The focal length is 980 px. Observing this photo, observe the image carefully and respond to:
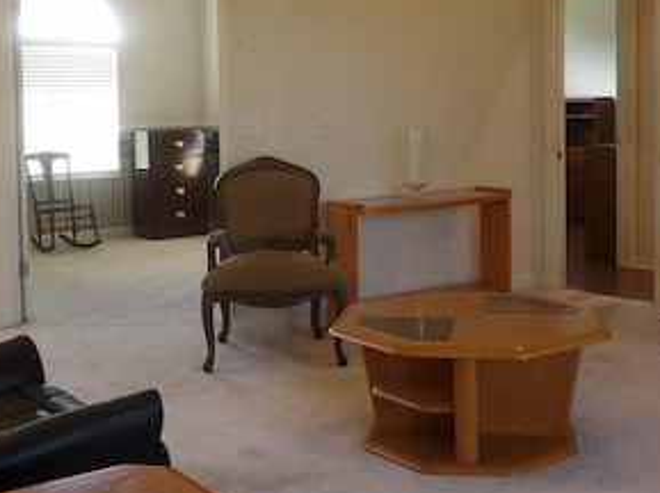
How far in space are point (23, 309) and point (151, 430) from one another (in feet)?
12.1

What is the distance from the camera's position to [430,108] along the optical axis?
5.67 metres

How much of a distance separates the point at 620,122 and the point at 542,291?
1519 mm

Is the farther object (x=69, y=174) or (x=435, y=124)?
(x=69, y=174)

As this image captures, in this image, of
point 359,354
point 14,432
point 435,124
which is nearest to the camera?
point 14,432

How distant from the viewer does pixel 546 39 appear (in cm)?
597

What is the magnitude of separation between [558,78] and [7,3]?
3269mm

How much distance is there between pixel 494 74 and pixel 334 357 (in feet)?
7.24

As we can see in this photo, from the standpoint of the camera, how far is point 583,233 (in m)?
7.33

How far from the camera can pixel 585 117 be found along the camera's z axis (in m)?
7.76

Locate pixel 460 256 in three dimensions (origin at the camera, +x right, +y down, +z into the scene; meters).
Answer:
(0.79, 0.06, 5.89)

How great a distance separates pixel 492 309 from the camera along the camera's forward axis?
3.60 metres

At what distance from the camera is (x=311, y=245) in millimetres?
4970

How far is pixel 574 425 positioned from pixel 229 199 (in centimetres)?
219

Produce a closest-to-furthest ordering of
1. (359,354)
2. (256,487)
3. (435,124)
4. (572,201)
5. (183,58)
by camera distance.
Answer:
(256,487) → (359,354) → (435,124) → (572,201) → (183,58)

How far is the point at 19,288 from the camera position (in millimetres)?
5474

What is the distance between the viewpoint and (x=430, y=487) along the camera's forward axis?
3.11 meters

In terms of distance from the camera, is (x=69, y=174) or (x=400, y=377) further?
(x=69, y=174)

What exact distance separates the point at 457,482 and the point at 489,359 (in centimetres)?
41

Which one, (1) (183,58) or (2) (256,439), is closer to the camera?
(2) (256,439)

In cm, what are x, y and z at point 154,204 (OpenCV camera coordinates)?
(-157, -39, 877)

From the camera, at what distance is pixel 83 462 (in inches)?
79.0

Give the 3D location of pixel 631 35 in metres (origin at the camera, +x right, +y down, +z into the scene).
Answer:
(2.08, -1.46, 6.57)
